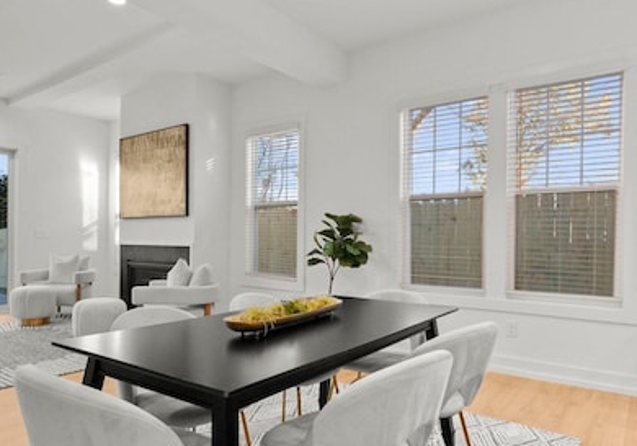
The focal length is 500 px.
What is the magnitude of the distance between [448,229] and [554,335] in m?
1.19

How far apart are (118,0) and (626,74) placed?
12.5ft

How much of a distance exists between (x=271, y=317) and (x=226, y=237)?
4.19 meters

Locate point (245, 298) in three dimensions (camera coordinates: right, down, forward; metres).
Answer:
(-0.43, 0.44, 2.89)

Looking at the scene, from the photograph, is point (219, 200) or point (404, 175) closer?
point (404, 175)

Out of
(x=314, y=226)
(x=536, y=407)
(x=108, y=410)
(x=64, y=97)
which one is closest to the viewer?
(x=108, y=410)

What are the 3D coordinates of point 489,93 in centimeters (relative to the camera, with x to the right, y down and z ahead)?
(139, -106, 436)

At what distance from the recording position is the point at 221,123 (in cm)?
599

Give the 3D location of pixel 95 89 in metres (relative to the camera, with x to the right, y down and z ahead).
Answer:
(-2.86, -1.71, 6.26)

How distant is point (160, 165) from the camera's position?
6.03 m

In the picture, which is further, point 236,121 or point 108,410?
point 236,121

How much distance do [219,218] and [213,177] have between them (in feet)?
1.62

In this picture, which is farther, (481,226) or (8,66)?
(8,66)

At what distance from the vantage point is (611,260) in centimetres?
389

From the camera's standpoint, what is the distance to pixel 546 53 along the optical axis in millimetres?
4116

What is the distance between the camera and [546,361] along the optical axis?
13.3 feet

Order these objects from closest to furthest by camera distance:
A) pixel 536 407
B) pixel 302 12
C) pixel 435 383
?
pixel 435 383, pixel 536 407, pixel 302 12

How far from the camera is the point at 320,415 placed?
4.21 ft

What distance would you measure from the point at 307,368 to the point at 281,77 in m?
4.69

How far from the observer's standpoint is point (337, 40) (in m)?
4.89

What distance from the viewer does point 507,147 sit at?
4278 millimetres

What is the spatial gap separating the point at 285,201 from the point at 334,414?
4490mm

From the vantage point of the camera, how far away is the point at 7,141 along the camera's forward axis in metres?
6.80
